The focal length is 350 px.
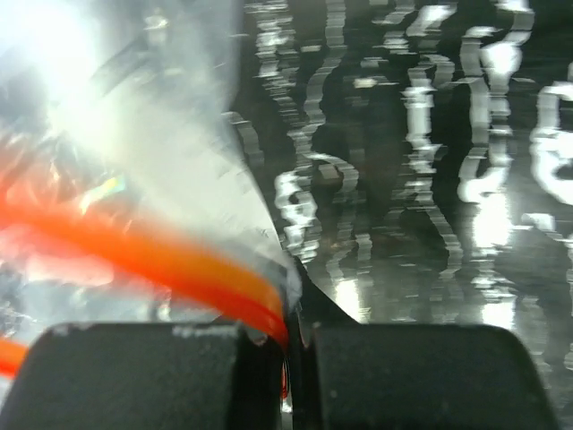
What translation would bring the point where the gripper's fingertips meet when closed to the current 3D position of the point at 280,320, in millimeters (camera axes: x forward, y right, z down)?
(-66, 0, 5)

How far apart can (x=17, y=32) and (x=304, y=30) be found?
37.4 cm

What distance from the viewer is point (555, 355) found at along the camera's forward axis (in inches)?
8.22

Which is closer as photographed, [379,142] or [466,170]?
[466,170]

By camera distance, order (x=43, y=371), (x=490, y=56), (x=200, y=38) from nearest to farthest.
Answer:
(x=43, y=371)
(x=490, y=56)
(x=200, y=38)

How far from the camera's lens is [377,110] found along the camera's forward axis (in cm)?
23.8

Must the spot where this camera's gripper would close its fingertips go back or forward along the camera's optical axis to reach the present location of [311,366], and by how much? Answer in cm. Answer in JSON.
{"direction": "back", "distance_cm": 10.5}

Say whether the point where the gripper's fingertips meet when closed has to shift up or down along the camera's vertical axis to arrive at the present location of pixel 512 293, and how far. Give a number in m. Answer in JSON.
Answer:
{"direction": "down", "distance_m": 0.027}

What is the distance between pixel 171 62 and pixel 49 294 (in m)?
0.323

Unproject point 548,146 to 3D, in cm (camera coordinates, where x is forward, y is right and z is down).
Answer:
(19.8, 14.8, -4.1)

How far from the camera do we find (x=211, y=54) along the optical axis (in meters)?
0.292

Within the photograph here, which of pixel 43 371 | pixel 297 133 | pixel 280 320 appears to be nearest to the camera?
pixel 43 371

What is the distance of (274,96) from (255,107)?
0.019m

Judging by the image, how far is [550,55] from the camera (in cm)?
19.2

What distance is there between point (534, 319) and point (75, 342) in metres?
0.251

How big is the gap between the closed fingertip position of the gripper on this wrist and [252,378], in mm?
100

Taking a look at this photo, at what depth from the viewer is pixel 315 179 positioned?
26.4cm

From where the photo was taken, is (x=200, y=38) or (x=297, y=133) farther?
(x=200, y=38)

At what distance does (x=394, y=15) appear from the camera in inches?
8.88

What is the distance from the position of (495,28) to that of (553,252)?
0.135m

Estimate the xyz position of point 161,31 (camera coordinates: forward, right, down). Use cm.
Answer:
(31.3, -11.6, -16.8)

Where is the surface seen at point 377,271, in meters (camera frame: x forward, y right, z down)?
(0.252, 0.063, 0.038)

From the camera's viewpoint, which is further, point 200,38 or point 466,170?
point 200,38

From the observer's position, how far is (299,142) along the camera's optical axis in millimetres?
267

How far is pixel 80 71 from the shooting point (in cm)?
36.8

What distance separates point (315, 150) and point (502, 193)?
12.6 centimetres

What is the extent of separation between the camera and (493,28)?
0.203m
